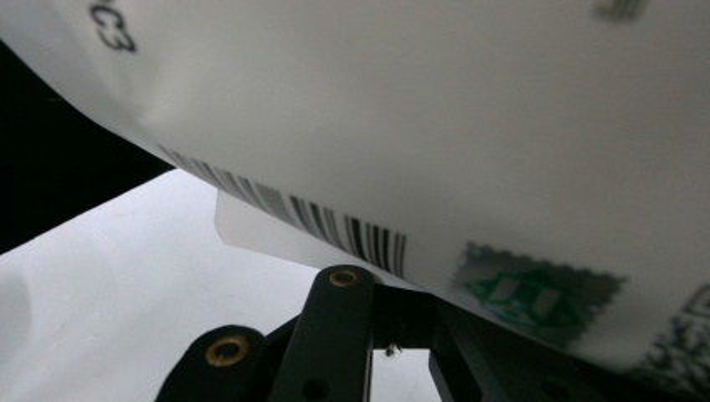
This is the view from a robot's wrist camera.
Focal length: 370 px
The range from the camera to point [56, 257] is 0.274 m.
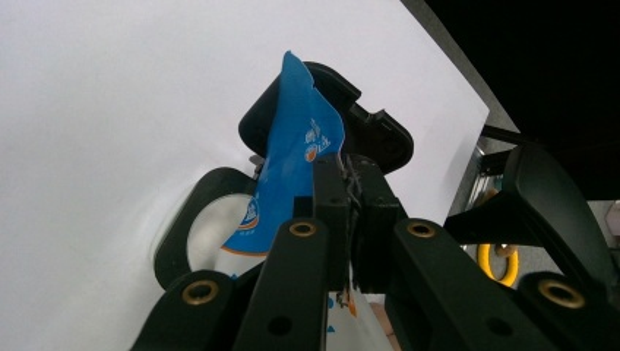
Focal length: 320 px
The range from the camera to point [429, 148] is 0.383 m.
